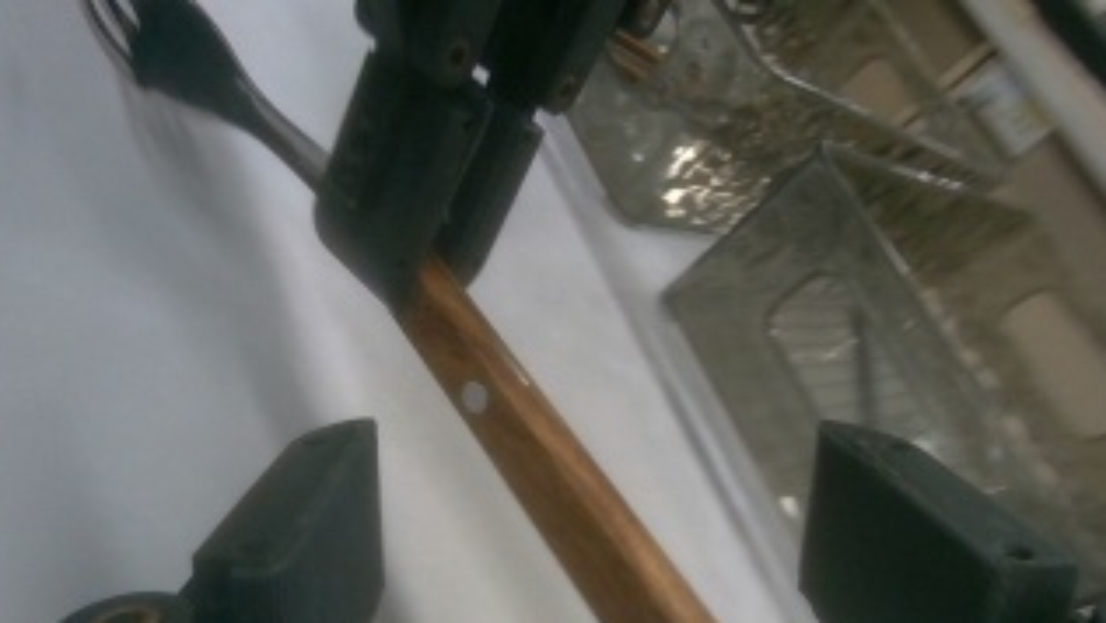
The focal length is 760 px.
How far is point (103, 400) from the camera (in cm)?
14.5
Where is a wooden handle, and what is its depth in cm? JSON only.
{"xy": [656, 621], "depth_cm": 11.0}
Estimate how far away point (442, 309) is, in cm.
14.1
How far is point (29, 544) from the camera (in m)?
0.13
